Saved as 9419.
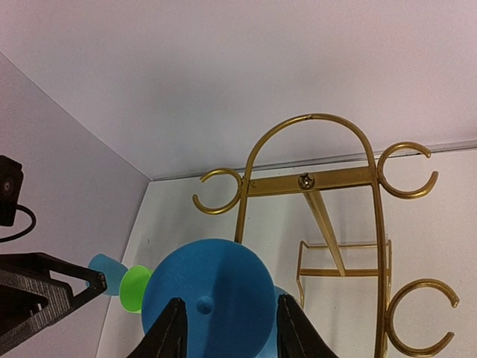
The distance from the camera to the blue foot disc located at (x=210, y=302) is 4.8 in.
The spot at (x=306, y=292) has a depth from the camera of 16.0 in.
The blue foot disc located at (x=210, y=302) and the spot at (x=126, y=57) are 17.3 in apart.
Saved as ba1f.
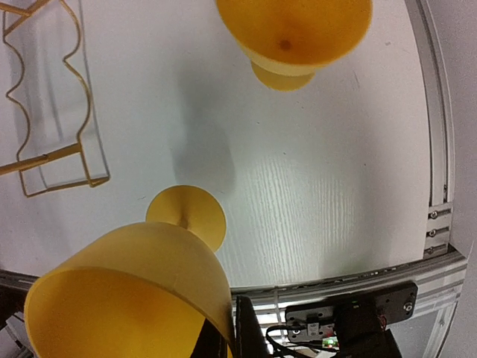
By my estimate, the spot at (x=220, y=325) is 2.8 in from the camera.
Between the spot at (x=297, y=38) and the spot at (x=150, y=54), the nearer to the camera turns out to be the spot at (x=297, y=38).
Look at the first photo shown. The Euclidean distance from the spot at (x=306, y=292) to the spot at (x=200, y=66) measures 16.9 in.
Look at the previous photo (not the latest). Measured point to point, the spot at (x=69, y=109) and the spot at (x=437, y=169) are 33.6 in apart.
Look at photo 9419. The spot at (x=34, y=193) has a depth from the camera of 18.8 in.
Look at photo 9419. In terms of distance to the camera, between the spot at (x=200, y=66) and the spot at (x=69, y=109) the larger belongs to the spot at (x=69, y=109).
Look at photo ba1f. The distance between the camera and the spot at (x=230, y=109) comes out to 11.2 in.
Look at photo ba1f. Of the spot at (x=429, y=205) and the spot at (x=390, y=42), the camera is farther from the spot at (x=429, y=205).
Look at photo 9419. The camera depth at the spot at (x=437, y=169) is 15.3 in.
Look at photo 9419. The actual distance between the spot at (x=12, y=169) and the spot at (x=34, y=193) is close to 17.3 in.
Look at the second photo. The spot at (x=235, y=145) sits 11.6 in from the camera.
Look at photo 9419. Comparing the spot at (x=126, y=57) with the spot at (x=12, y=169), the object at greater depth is the spot at (x=126, y=57).
